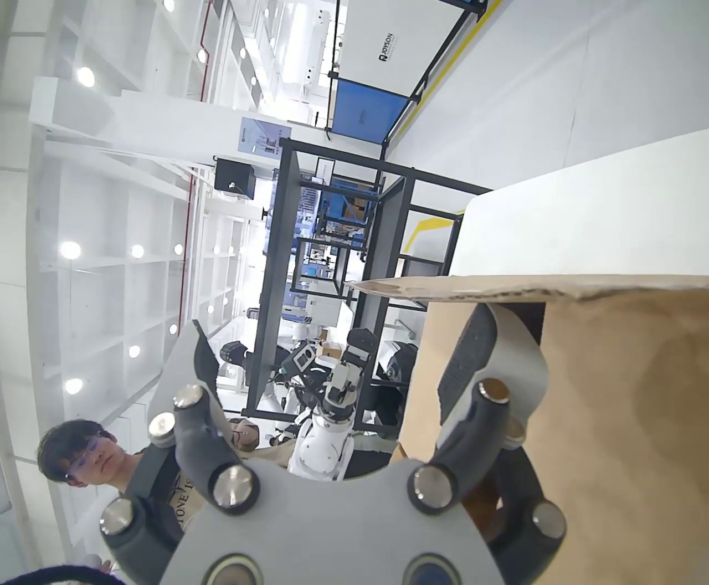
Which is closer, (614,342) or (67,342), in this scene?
(614,342)

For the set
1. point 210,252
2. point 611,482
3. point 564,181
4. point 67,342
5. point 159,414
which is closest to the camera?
point 159,414

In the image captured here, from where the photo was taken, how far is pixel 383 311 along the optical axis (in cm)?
77.0

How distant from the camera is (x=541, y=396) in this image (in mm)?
75

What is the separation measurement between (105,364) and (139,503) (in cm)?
534.3

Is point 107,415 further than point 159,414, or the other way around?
point 107,415

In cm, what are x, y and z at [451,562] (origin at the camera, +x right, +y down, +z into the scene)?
(1.9, 4.7, 4.6)

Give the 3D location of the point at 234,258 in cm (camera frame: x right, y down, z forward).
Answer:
(-243.7, -78.4, 567.7)

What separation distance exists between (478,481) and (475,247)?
1.806ft

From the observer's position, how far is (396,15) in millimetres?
2003

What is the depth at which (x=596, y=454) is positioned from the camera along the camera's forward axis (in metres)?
0.126

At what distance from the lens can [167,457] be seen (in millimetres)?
73

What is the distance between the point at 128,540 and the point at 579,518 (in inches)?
7.56

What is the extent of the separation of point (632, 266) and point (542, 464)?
229 mm

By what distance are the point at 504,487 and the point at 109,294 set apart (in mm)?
5274

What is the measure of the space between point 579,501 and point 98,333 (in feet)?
17.367

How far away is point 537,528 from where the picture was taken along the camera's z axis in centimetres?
6.1

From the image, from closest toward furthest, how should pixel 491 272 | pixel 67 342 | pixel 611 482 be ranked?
pixel 611 482, pixel 491 272, pixel 67 342

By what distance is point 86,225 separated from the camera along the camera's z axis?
3404 mm

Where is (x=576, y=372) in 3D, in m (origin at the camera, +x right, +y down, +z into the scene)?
(0.128, 0.042, 0.144)

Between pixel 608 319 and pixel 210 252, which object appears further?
pixel 210 252

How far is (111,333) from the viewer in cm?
400.7

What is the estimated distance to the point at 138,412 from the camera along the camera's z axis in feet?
13.264
